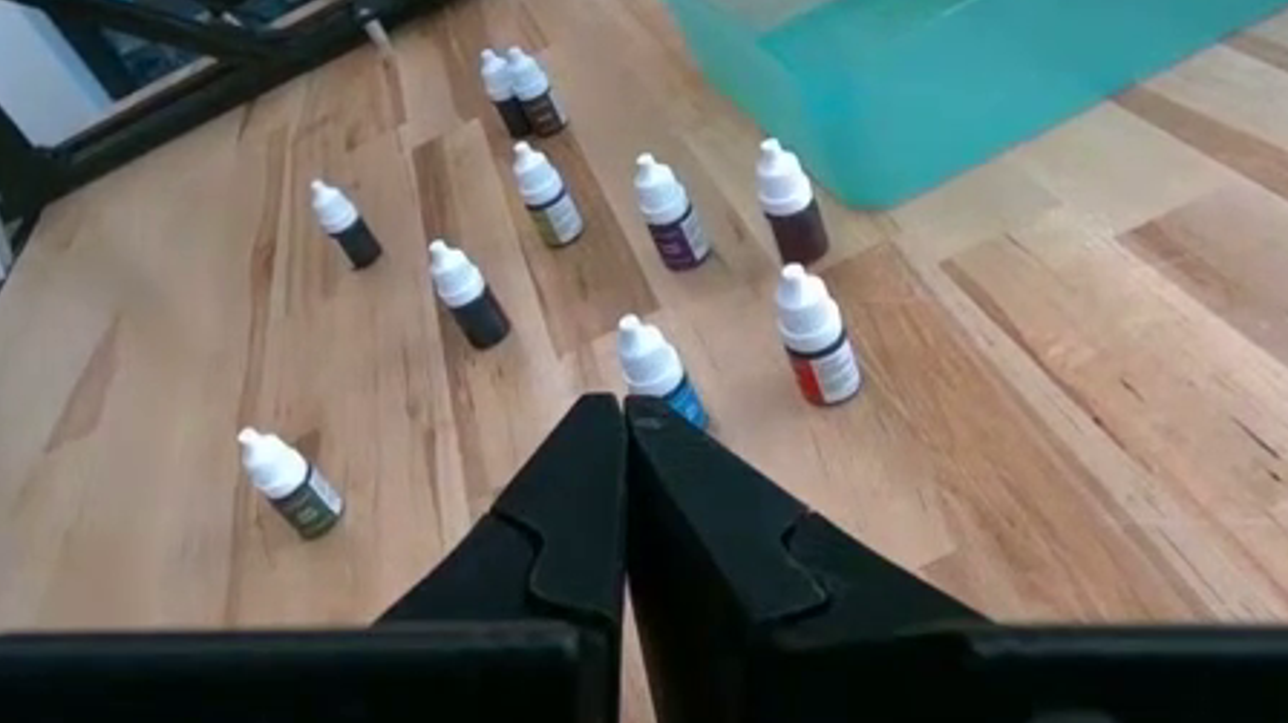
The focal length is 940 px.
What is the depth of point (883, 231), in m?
0.335
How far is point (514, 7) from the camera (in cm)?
65.9
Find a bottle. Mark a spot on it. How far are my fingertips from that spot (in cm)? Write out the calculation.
Where the fingertips would meet: pixel (630, 430), depth ≈ 10.9 cm
Bottle: pixel (303, 496), depth ≈ 32.5 cm
Forward = object depth - fingertip depth = 32.5 - 10.9 = 21.6 cm
Right of the fingertips ≈ -9.3 cm
Down from the fingertips ≈ 6.0 cm
Total distance = √(forward² + right² + down²) = √(21.6² + (-9.3)² + 6.0²) = 24.3 cm
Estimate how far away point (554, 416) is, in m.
0.334
